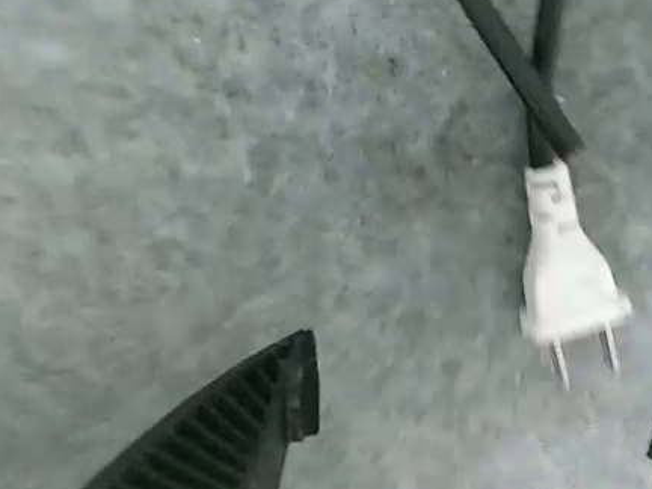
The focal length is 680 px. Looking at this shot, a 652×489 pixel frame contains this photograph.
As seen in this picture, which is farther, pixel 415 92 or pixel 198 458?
pixel 415 92

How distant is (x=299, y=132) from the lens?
14.7 centimetres

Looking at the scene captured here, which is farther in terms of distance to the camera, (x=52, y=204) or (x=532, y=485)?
(x=532, y=485)

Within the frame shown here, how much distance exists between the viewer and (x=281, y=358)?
0.118 meters

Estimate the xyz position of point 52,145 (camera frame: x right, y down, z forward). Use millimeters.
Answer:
(-56, -20, 143)

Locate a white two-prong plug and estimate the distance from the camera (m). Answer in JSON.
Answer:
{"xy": [568, 279], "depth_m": 0.161}

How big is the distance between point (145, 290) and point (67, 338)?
0.021 metres

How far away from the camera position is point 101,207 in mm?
149

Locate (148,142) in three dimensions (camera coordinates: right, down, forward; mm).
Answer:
(-37, -21, 145)

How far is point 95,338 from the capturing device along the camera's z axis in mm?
159

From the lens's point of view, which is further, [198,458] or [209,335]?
[209,335]

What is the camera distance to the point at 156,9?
136 millimetres

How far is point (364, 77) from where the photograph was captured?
0.144 m

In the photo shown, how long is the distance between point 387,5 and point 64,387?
0.370ft

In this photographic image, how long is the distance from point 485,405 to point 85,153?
0.376 ft

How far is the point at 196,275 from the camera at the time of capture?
0.156m

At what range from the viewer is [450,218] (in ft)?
0.515

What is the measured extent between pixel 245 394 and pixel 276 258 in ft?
0.173
